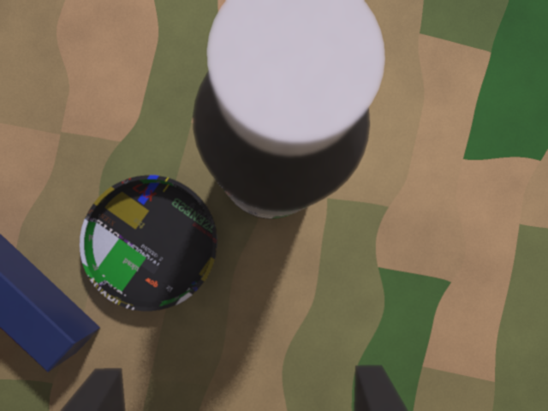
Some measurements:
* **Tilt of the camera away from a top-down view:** 4°
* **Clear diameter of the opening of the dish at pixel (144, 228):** 0.06 meters
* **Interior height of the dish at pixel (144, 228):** 0.01 meters
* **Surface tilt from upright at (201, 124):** 20°
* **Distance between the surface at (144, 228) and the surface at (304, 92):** 0.16 meters
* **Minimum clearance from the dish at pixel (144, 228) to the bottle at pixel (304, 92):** 0.01 meters
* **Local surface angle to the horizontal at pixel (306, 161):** 70°
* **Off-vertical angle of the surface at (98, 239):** 90°
